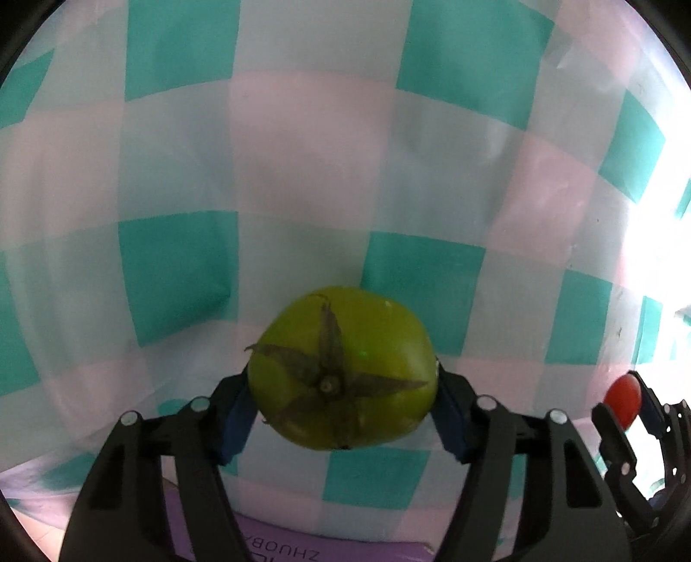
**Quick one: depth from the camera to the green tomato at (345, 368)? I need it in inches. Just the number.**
3.0

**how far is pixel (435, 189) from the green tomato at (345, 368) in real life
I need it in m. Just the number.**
0.074

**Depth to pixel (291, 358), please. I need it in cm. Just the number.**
8.0

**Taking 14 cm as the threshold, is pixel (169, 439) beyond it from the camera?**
No

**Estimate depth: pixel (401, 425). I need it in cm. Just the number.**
8.0

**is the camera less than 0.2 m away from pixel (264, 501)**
Yes

